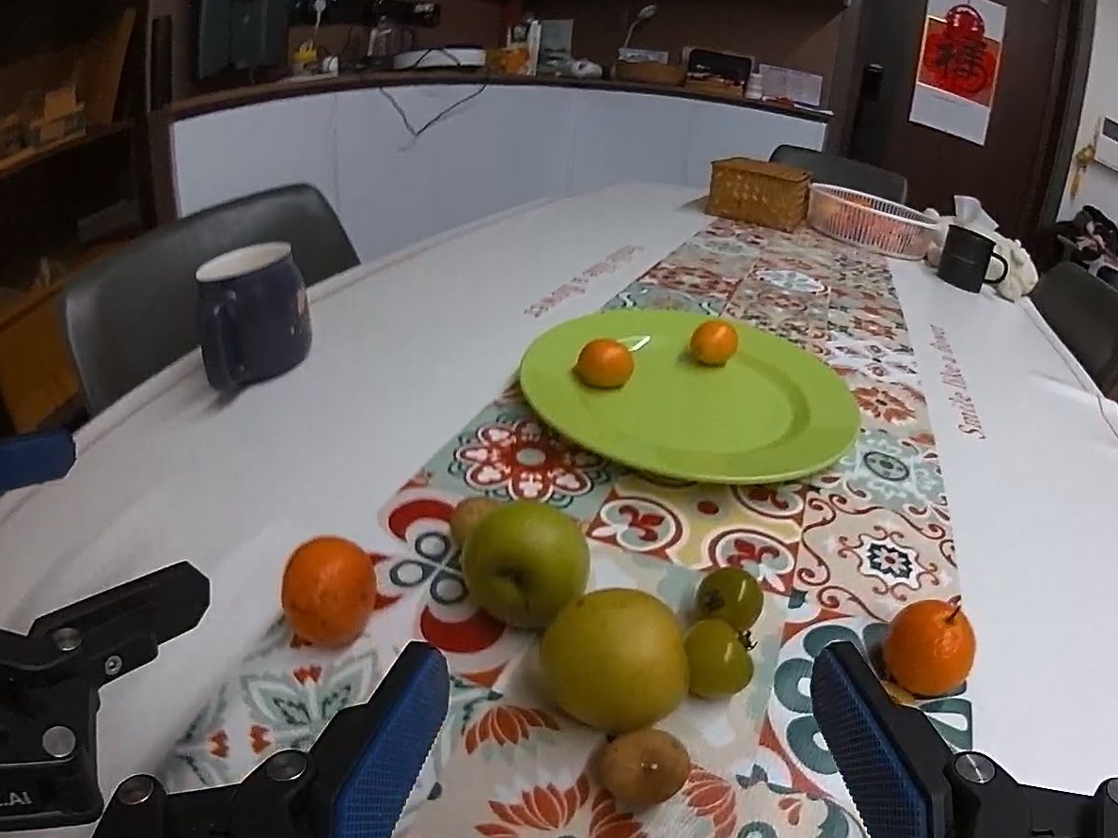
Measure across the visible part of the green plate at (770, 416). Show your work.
Actual size: about 21.2 cm
Edges: (522, 363), (857, 430)
Size in pixels = sqrt((857 - 522)^2 + (430 - 363)^2) = 342 px
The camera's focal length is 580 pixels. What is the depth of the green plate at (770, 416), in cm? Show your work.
Depth = focal length * actual size / size in pixels = 580 * 21.2 / 342 = 36.0 cm
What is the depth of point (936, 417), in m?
0.41
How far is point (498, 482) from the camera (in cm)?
29.3
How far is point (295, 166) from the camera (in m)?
0.86
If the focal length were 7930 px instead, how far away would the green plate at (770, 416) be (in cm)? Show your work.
Depth = focal length * actual size / size in pixels = 7930 * 21.2 / 342 = 491.6 cm
